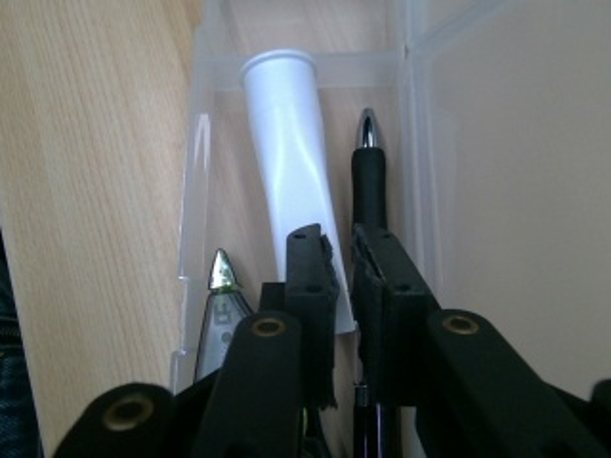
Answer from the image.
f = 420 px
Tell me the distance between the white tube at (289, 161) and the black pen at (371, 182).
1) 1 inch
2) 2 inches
1

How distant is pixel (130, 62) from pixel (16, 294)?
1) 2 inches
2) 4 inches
2

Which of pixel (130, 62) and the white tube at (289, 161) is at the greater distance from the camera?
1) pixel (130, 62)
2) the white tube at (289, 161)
1

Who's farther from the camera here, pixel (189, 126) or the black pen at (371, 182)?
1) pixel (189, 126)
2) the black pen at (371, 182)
1

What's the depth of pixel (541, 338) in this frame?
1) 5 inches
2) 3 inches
1

